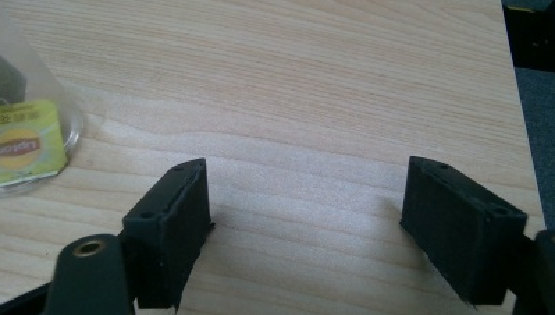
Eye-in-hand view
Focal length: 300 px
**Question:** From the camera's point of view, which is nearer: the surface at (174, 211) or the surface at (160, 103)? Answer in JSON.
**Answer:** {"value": "surface at (174, 211)"}

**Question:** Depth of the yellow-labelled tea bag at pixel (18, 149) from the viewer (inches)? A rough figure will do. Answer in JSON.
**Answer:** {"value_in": 4}

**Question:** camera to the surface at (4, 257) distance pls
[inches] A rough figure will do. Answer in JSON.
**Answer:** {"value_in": 4}

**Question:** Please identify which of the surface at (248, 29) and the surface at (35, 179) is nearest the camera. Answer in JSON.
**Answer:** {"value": "surface at (35, 179)"}

